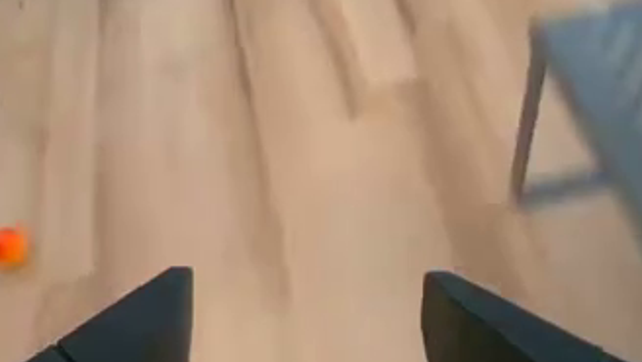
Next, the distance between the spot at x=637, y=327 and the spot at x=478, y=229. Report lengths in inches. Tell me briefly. roughly 4.1 inches
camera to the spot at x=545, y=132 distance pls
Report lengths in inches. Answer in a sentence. That's 18.2 inches.
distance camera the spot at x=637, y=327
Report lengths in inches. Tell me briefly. About 14.9 inches from the camera.
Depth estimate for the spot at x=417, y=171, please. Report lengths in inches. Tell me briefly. 18.1 inches.
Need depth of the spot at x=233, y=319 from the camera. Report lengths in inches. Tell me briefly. Close to 16.4 inches.
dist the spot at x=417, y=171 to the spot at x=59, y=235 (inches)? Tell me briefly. Close to 10.8 inches.
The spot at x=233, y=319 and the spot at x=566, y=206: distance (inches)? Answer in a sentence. I get 9.0 inches.
